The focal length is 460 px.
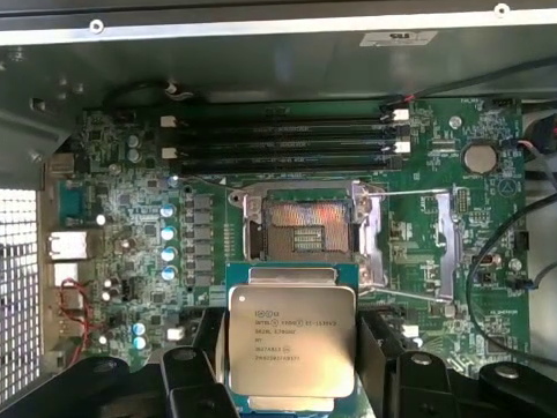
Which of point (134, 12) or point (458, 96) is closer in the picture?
point (134, 12)

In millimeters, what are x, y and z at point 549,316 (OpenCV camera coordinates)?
(185, 74, 319)

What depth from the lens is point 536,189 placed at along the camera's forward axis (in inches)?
12.67

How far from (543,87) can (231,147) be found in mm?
201

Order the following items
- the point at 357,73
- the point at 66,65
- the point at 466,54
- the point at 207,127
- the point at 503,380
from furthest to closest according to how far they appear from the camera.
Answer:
the point at 207,127, the point at 357,73, the point at 466,54, the point at 66,65, the point at 503,380

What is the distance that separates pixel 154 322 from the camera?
30.2 centimetres

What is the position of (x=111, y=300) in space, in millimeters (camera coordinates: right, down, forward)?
(-112, 62, 302)

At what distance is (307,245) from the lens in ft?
0.979

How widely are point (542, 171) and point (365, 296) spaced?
0.153m

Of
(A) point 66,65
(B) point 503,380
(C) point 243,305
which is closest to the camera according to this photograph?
(B) point 503,380

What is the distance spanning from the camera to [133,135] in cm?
29.6

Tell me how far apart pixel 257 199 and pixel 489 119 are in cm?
16.3

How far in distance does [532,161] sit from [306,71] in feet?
0.607

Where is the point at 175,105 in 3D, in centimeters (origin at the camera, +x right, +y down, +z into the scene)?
(-7.0, -7.0, 30.2)

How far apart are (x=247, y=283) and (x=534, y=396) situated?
8.1cm

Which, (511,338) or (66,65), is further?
(511,338)

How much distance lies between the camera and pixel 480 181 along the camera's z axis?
0.305 m

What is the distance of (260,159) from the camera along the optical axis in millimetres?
303

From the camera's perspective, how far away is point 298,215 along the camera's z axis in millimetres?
299

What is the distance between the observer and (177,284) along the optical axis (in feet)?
0.998

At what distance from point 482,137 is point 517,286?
0.322ft

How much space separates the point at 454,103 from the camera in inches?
11.98
